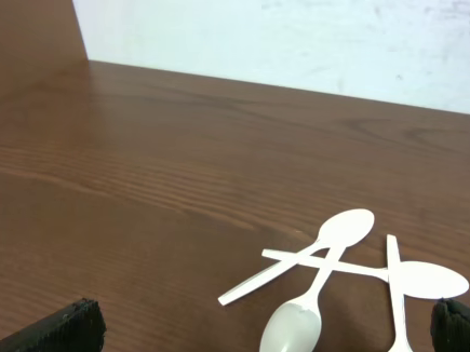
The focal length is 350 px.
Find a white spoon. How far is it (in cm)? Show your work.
Pixel: (294, 325)
Opposite edges: (275, 311), (319, 333)
Size in the image = √((319 - 275)² + (333 - 311)²) = 49 px
Real size ≈ 3.4 cm
Depth = focal length · real size / size in the image = 350 · 3.4 / 49 = 24.3 cm
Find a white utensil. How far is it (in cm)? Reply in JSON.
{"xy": [344, 230], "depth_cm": 32.3}
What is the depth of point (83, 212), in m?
0.350
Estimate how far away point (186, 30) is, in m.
0.599
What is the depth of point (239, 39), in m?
0.583
